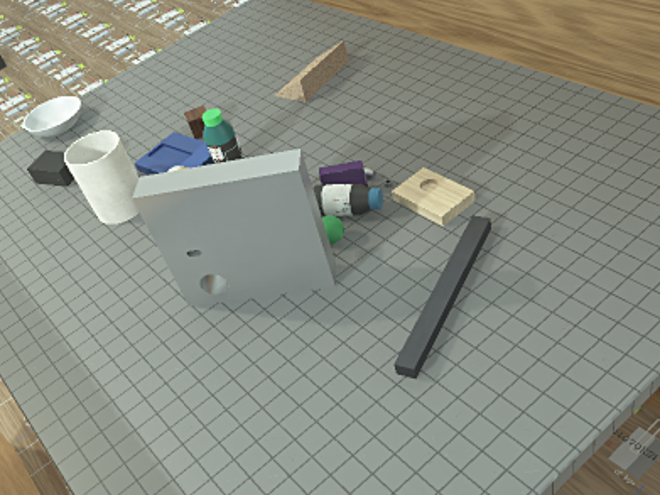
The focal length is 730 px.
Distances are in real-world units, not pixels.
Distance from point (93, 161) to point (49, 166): 153 mm
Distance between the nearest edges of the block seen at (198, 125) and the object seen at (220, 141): 106 mm
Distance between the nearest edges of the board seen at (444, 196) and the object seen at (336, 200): 15 mm
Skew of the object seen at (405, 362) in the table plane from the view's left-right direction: 63°
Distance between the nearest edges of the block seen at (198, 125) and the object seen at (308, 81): 129 mm
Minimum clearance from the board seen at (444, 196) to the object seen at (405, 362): 33 mm
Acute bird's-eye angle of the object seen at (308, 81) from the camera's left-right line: 54°
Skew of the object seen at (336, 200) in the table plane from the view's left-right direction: 14°
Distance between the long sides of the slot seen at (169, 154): 39 mm
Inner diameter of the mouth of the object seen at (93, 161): 86 mm
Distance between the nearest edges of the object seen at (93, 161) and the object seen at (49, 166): 111 mm
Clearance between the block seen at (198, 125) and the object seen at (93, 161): 126 mm
